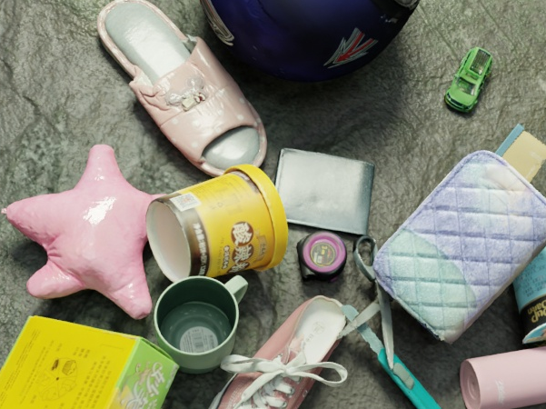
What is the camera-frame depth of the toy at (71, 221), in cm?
90.4
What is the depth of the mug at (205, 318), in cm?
88.4
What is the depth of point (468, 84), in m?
1.07
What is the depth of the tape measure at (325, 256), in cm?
97.1
